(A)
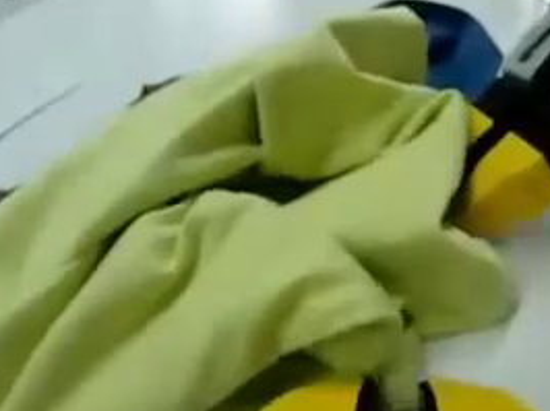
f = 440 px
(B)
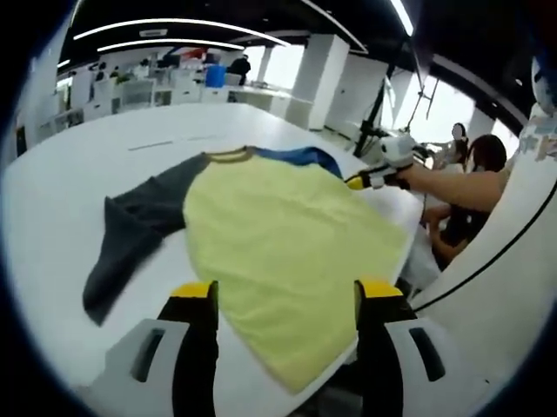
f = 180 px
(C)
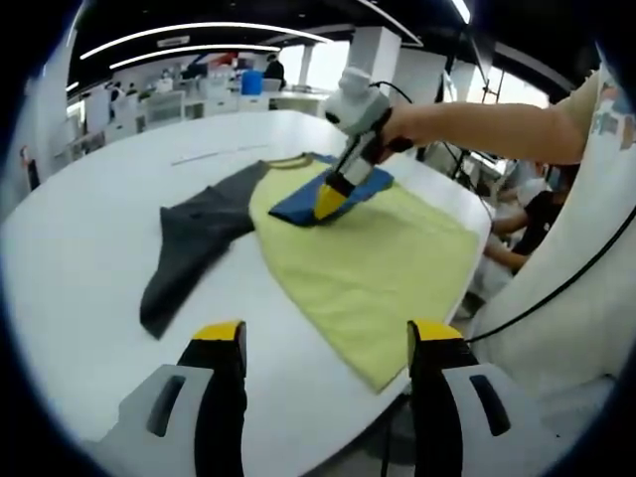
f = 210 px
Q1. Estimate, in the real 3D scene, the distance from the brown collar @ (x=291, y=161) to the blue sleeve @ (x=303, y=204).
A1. ~182 mm

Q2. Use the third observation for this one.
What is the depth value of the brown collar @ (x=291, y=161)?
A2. Close to 450 mm.

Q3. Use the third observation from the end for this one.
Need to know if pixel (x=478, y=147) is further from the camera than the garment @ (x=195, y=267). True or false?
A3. True

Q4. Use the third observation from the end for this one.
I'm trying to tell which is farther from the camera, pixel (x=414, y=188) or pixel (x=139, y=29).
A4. Pixel (x=139, y=29) sits farther back.

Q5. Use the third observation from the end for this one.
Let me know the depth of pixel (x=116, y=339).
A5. 122 mm.

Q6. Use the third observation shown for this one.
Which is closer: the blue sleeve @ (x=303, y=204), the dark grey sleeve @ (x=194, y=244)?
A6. Should be the dark grey sleeve.

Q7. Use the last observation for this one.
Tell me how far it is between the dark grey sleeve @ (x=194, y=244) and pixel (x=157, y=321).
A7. Roughly 99 mm.

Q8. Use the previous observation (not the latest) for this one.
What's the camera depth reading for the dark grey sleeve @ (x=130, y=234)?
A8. That's 165 mm.

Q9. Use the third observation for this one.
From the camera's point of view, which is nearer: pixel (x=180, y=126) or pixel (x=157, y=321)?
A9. Pixel (x=157, y=321) is closer.

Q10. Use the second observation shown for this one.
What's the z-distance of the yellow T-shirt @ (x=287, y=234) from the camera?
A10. Roughly 258 mm.

